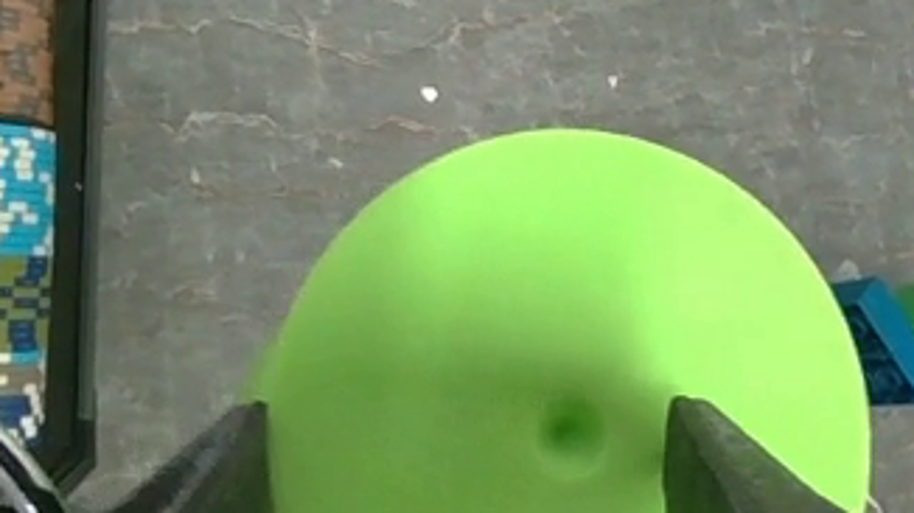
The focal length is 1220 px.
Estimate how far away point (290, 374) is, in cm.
14.0
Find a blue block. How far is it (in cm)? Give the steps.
Pixel: (898, 363)
Edge pixels: (871, 279), (912, 404)
Size in pixels = sqrt((912 - 871)^2 + (404 - 279)^2) = 132 px
Physical size: about 6.4 cm
Distance = focal length * physical size / size in pixels = 1220 * 6.4 / 132 = 59.2 cm
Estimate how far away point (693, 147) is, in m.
0.595
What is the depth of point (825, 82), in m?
0.643
